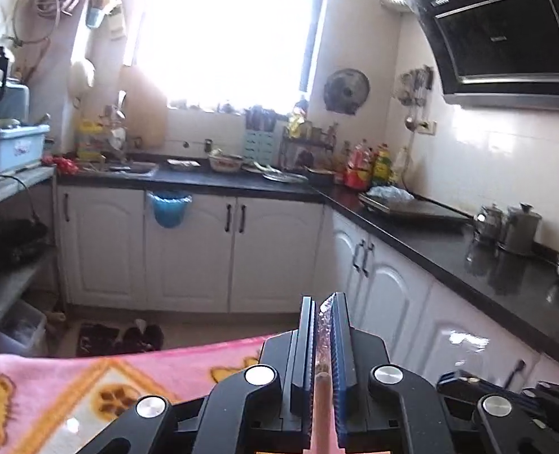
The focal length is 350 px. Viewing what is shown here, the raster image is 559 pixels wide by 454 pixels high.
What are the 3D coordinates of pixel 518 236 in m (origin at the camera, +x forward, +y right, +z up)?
(1.011, 0.832, -0.033)

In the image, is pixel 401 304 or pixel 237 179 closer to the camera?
pixel 401 304

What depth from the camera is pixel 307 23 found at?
1999 millimetres

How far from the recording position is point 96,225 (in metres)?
1.422

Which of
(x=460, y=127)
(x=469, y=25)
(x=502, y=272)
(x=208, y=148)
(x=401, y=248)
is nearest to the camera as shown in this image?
(x=502, y=272)

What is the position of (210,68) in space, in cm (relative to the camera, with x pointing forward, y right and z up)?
(194.2, -43.8, 96.1)

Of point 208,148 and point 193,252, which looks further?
point 208,148

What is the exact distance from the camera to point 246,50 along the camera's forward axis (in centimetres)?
196.5

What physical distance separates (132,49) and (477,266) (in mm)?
2092

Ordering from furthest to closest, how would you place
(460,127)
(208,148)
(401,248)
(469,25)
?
(208,148)
(460,127)
(469,25)
(401,248)

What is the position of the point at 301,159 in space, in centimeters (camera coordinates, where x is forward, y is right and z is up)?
(200.8, 12.5, 39.7)

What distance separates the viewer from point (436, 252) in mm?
939

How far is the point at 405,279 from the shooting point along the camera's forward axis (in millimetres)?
1009

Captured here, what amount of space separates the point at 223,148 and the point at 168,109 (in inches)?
16.16

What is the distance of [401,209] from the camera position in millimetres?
1271

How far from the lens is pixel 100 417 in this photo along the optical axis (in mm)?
438

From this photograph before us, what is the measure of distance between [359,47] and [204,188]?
1388mm

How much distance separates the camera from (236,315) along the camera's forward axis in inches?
67.92

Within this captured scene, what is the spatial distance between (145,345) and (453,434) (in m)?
1.624

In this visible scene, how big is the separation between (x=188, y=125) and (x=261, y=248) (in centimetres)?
88.3

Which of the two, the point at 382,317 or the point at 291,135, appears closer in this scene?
the point at 382,317

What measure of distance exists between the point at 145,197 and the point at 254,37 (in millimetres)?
1248

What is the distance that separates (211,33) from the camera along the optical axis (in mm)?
1890
